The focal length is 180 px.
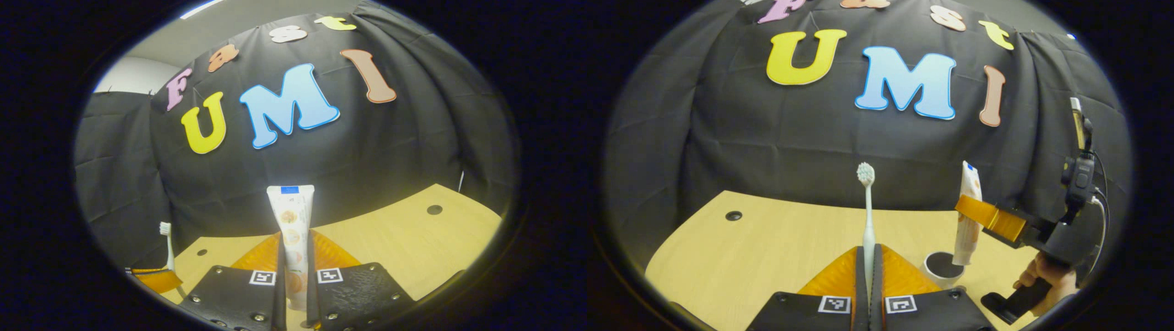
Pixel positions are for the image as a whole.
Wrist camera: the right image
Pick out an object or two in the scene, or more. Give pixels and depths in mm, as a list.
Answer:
- slim white toothbrush (869,234): 138 mm
- pale wooden desktop (762,250): 315 mm

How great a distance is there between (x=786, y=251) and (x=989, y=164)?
852 mm

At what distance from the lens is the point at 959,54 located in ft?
1.951

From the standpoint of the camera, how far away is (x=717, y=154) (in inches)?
21.99

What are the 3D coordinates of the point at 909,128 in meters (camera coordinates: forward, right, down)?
(0.661, 0.110, -0.161)

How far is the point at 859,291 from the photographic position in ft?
0.227

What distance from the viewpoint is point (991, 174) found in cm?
70.5

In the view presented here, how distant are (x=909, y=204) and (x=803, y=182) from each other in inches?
18.11

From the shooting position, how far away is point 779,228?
418 mm

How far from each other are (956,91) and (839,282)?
78.2 cm

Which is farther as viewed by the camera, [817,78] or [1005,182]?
[1005,182]

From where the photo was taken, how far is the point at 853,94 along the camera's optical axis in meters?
0.601

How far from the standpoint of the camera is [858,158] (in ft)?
2.182

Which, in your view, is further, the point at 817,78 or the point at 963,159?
the point at 963,159

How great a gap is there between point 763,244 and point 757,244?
0.019m

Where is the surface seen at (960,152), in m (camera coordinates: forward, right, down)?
(0.717, 0.349, -0.068)

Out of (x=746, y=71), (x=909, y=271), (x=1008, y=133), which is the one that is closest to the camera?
(x=909, y=271)

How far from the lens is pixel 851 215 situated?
1.870ft
